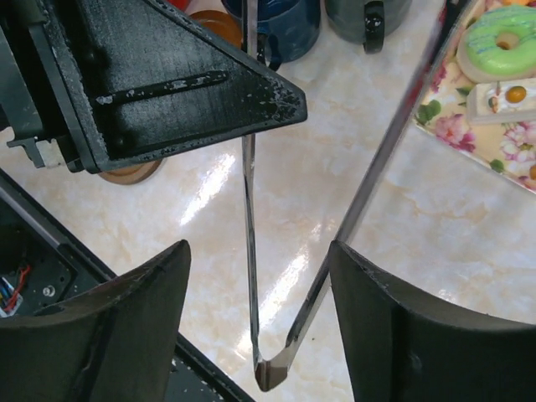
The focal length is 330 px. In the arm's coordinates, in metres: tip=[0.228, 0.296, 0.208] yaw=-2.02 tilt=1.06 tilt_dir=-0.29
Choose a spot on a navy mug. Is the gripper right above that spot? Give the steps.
Navy mug: at (289, 23)
Going straight down, the gripper lands at: (313, 253)
Gap right in the picture: about -0.008 m
Gap up in the picture: about 0.203 m
Picture right, in the arm's axes = (cos(yaw), sin(yaw)) = (cos(-2.02), sin(-2.02)) = (-0.434, -0.901)
Picture up, in the arm's axes = (-sin(yaw), cos(yaw)) = (0.901, -0.434)
Move = gap right * picture right + gap up * picture up = -0.008 * (-0.434, -0.901) + 0.203 * (0.901, -0.434) = (0.186, -0.081) m
Goal = tip + move = (0.228, 0.296) + (0.186, -0.081) = (0.414, 0.215) m
Length of the move = sqrt(0.186^2 + (-0.081)^2) = 0.203 m
Lined up (within 0.02 m)? 0.203 >= 0.02, so no
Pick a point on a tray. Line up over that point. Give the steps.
Tray: at (503, 146)
Going straight down, the gripper lands at: (313, 253)
Gap right in the picture: about 0.176 m
Gap up in the picture: about 0.095 m
Picture right, in the arm's axes = (cos(yaw), sin(yaw)) = (cos(-2.02), sin(-2.02)) = (-0.434, -0.901)
Picture up, in the arm's axes = (-sin(yaw), cos(yaw)) = (0.901, -0.434)
Move = gap right * picture right + gap up * picture up = 0.176 * (-0.434, -0.901) + 0.095 * (0.901, -0.434) = (0.009, -0.200) m
Goal = tip + move = (0.228, 0.296) + (0.009, -0.200) = (0.237, 0.096) m
Length of the move = sqrt(0.009^2 + (-0.200)^2) = 0.200 m
Lined up before moving (within 0.02 m)? 0.200 >= 0.02, so no
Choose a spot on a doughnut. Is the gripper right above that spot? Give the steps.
Doughnut: at (497, 45)
Going straight down, the gripper lands at: (313, 253)
Gap right in the picture: about 0.168 m
Gap up in the picture: about 0.176 m
Picture right, in the arm's axes = (cos(yaw), sin(yaw)) = (cos(-2.02), sin(-2.02)) = (-0.434, -0.901)
Picture up, in the arm's axes = (-sin(yaw), cos(yaw)) = (0.901, -0.434)
Move = gap right * picture right + gap up * picture up = 0.168 * (-0.434, -0.901) + 0.176 * (0.901, -0.434) = (0.086, -0.228) m
Goal = tip + move = (0.228, 0.296) + (0.086, -0.228) = (0.314, 0.068) m
Length of the move = sqrt(0.086^2 + (-0.228)^2) = 0.244 m
Lined up (within 0.02 m)? 0.244 >= 0.02, so no
